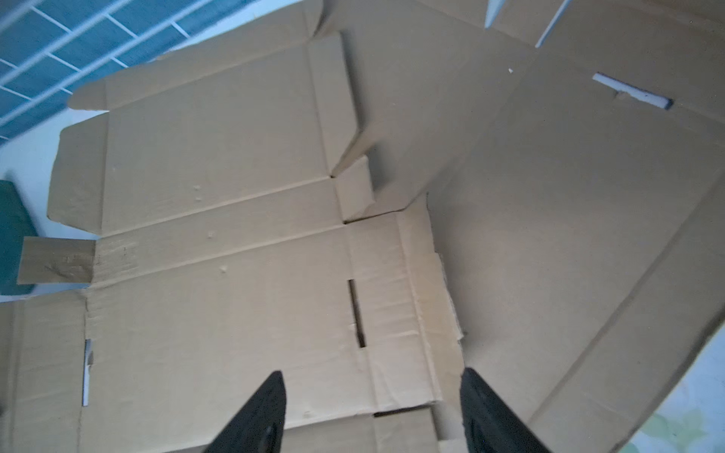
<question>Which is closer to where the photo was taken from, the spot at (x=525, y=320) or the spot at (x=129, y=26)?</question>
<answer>spot at (x=525, y=320)</answer>
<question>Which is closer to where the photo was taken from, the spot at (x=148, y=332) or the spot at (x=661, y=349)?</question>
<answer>spot at (x=661, y=349)</answer>
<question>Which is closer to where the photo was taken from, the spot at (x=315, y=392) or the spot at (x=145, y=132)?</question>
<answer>spot at (x=315, y=392)</answer>
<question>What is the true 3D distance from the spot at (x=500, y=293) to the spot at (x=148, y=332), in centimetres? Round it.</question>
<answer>37</answer>
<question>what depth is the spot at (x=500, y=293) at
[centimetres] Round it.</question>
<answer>22</answer>
